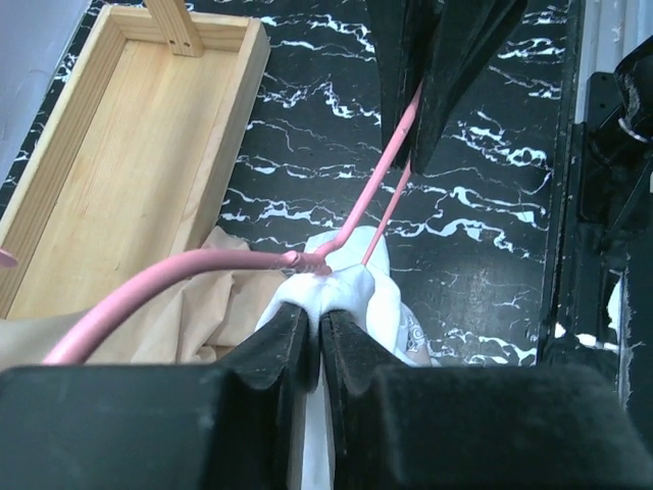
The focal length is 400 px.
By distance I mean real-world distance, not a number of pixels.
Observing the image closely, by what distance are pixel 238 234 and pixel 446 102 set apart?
37.1 cm

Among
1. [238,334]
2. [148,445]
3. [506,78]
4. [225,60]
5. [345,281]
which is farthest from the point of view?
[225,60]

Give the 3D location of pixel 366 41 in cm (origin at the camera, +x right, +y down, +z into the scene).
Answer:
(6.6, -28.3, 54.6)

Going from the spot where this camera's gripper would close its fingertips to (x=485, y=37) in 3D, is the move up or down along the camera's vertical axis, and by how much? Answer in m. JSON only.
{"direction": "up", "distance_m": 0.094}

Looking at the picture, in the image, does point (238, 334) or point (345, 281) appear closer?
point (345, 281)

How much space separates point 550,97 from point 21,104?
0.722m

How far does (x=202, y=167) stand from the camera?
457 mm

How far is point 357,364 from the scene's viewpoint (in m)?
0.078

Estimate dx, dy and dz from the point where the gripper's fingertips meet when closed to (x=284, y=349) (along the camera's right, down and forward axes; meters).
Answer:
(-0.006, 0.003, -0.062)

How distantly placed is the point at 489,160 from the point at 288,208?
0.248m

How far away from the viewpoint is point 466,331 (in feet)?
1.387

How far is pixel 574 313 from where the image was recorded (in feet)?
1.369

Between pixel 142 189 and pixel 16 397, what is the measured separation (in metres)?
0.527

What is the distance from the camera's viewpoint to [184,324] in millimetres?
379

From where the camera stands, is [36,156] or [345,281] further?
[36,156]

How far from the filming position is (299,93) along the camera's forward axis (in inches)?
21.00

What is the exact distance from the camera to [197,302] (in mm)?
398

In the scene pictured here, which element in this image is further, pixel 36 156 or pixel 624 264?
pixel 36 156

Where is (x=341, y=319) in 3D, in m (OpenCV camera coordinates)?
(0.006, 0.020, 0.111)

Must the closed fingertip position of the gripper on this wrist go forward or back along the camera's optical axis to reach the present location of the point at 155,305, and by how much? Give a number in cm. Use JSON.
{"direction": "forward", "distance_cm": 24.7}

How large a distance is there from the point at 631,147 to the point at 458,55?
1.358 feet

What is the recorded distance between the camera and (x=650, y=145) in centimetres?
40.9

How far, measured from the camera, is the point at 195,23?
524 mm

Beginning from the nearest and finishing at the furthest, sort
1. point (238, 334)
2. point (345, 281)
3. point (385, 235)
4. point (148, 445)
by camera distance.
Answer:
1. point (148, 445)
2. point (345, 281)
3. point (238, 334)
4. point (385, 235)

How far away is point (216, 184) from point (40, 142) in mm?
236

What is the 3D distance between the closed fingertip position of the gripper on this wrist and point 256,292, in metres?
0.305

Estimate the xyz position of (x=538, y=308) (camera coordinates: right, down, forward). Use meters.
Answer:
(0.233, 0.065, 0.421)
